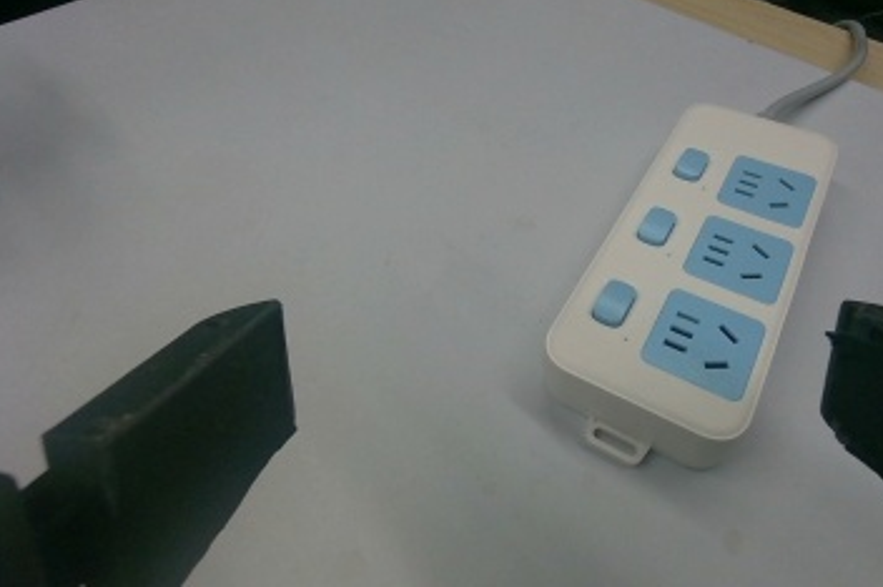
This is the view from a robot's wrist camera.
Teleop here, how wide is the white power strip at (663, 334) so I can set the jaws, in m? My estimate is 0.069 m.
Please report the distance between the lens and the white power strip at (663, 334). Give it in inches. About 7.3 in.
